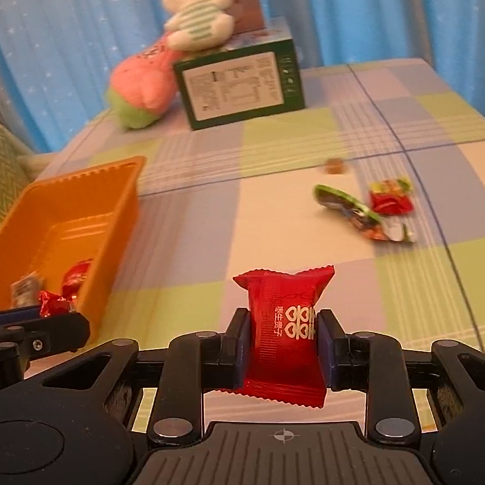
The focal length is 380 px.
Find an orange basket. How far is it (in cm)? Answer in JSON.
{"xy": [66, 221], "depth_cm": 50.4}
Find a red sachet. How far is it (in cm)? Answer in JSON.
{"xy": [283, 372], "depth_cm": 13.3}
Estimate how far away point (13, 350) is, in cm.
11.2
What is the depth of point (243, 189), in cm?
48.3
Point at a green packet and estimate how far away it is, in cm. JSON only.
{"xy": [370, 223], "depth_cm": 36.6}
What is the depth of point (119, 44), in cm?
94.9
